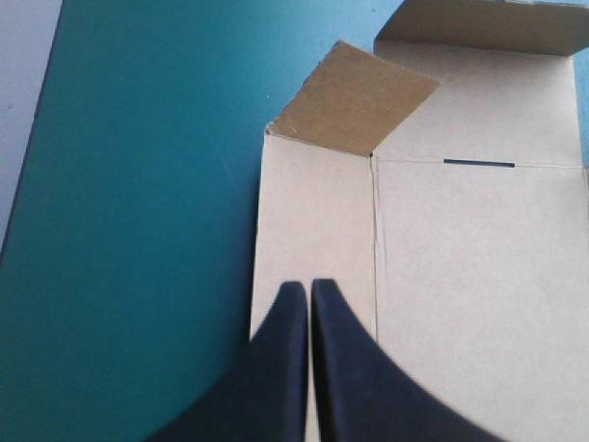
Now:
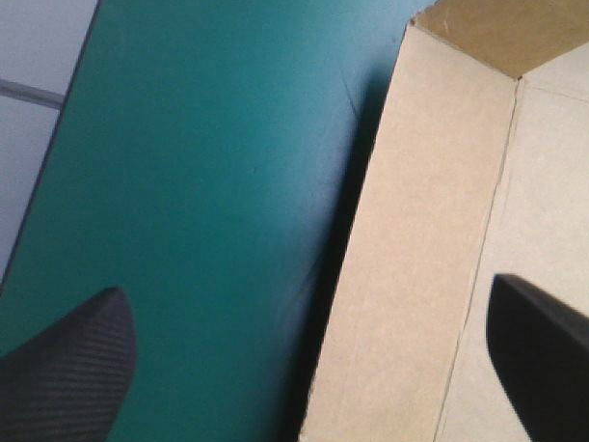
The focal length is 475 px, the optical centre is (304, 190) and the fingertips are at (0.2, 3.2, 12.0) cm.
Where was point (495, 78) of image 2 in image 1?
[349, 159]
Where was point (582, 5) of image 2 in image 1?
[383, 96]
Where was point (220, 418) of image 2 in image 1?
out of view
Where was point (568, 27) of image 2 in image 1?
[383, 113]
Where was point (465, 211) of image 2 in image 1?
[352, 268]
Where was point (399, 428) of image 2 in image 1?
out of view
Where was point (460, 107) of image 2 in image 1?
[325, 187]
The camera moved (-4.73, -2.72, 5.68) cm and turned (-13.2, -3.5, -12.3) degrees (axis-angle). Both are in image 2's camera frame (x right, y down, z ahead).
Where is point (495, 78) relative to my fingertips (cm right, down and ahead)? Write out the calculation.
Match in image 1: (349, 159)
Lens distortion: small
Without the rotation = (349, 159) rotated by (13.2, 3.5, 12.3) degrees = (399, 60)
Shift in x = 399 - 495 = -96 px
Pixels from centre = 399 - 304 = 95 px
Depth = (focal length * move right - pixels from centre * move ahead) / shift = (475 * (-4.73) - 95 * 5.68) / (-96) = (-2246.75 - 539.6) / (-96) = -2786.35 / (-96) = 29.0 cm
Right of the camera ≈ 11.5 cm
Down from the camera ≈ -6.8 cm
Offset = (right, down, depth) - fingertips = (11.5, -6.8, 29.0) - (0.2, 3.2, 12.0) = (11.3, -10.0, 17.0) cm
If I closed now, would that point be between the fingertips? no
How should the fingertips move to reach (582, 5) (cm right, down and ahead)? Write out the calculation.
Match in image 1: (383, 96)
Lens distortion: small
Without the rotation = (383, 96) rotated by (13.2, 3.5, 12.3) degrees = (452, -2)
Shift in x = 452 - 582 = -130 px
Pixels from centre = 452 - 304 = 148 px
Depth = (focal length * move right - pixels from centre * move ahead) / shift = (475 * (-4.73) - 148 * 5.68) / (-130) = (-2246.75 - 840.64) / (-130) = -3087.39 / (-130) = 23.7 cm
Right of the camera ≈ 13.6 cm
Down from the camera ≈ -9.2 cm
Offset = (right, down, depth) - fingertips = (13.6, -9.2, 23.7) - (0.2, 3.2, 12.0) = (13.4, -12.4, 11.7) cm
If I closed now, would that point be between the fingertips? no
